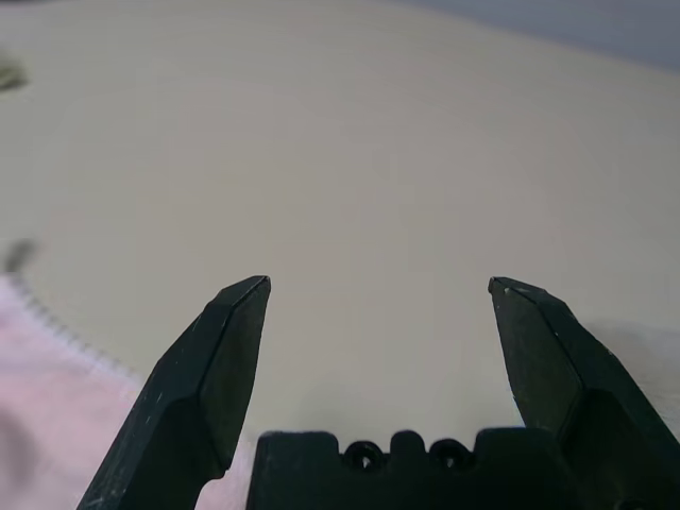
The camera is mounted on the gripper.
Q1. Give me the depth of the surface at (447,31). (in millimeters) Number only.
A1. 762

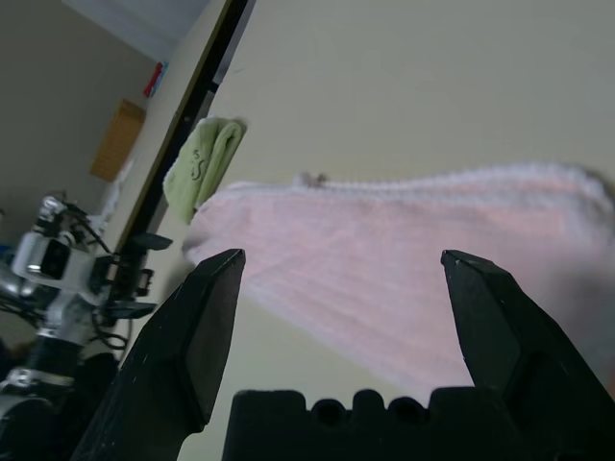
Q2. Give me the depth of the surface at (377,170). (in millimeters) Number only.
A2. 292

